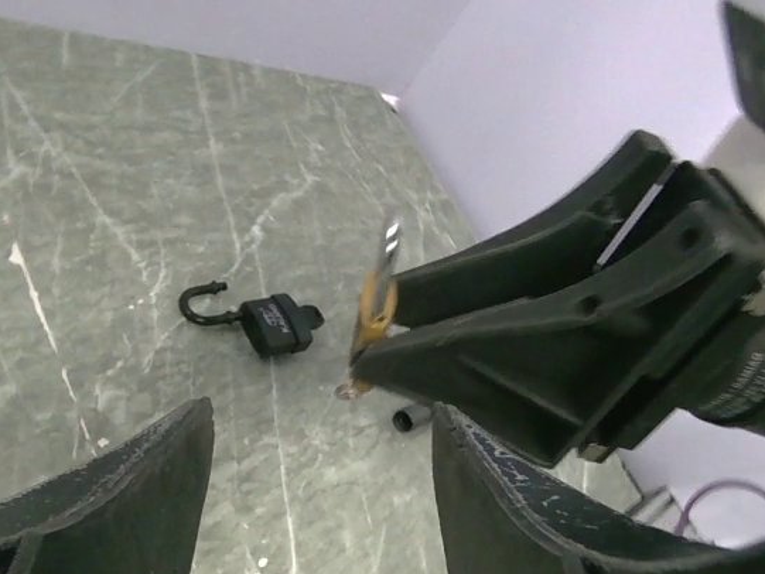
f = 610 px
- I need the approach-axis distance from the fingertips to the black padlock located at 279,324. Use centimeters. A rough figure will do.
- approx. 27 cm
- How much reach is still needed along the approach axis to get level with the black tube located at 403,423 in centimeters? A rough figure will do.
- approx. 23 cm
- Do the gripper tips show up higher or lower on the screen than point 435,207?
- lower
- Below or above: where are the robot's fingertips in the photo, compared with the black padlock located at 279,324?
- below
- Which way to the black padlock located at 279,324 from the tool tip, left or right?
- left
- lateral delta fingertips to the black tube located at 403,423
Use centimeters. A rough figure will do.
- 6 cm to the right
